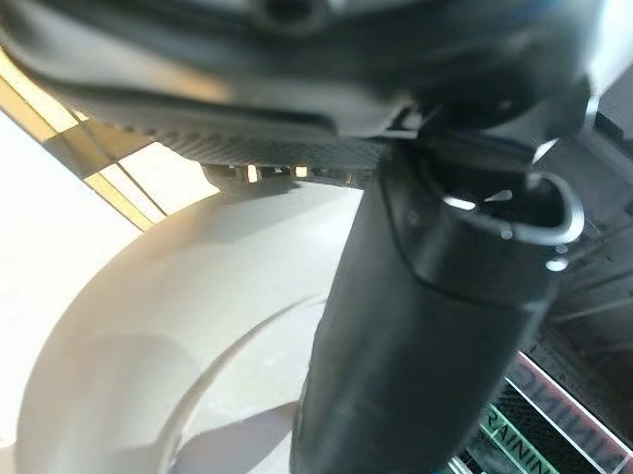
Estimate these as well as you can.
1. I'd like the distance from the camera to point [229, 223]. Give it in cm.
12.1
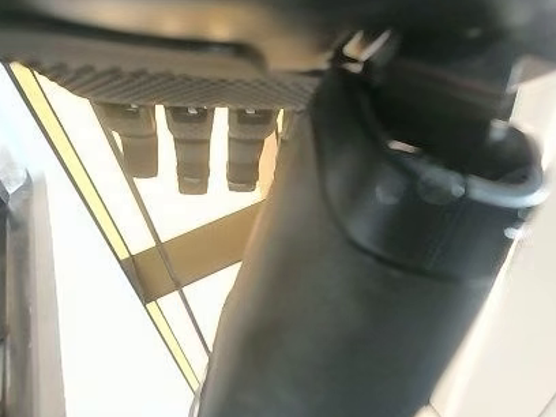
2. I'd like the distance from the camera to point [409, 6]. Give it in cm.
5.3
